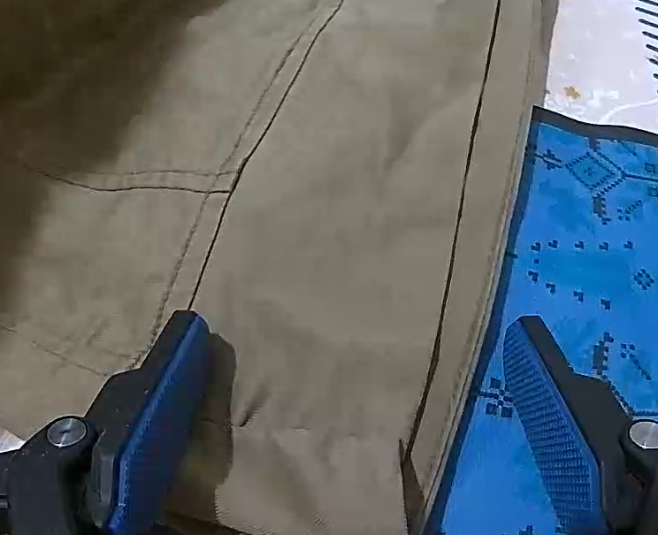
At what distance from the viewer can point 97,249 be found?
0.15 meters

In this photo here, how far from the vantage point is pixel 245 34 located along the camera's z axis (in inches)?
7.29

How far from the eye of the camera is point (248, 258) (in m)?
0.14

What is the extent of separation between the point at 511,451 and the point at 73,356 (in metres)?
0.11

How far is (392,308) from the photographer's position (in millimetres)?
127

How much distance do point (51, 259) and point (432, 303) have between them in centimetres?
10.8

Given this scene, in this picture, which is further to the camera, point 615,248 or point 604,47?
point 604,47

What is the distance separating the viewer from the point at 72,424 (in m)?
0.08

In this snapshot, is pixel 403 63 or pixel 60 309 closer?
pixel 60 309

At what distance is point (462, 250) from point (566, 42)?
12.6 cm

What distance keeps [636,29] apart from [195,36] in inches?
7.25

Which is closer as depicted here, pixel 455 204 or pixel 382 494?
pixel 382 494

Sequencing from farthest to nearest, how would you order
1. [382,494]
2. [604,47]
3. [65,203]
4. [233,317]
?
[604,47]
[65,203]
[233,317]
[382,494]

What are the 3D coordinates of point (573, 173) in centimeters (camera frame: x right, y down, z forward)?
(7.6, -2.8, 15.6)

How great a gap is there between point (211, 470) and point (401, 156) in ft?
0.31

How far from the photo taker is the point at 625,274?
134mm

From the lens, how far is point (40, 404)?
0.403 ft

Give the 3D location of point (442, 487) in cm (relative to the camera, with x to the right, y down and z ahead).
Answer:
(2.3, 4.7, 10.8)

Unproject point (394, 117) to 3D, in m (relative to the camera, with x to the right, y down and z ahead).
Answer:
(0.019, -0.043, 0.152)

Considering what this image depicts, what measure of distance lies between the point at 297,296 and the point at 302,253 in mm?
12

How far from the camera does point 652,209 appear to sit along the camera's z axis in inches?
5.64

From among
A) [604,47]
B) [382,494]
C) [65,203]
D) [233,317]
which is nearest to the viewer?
[382,494]

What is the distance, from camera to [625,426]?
0.07m
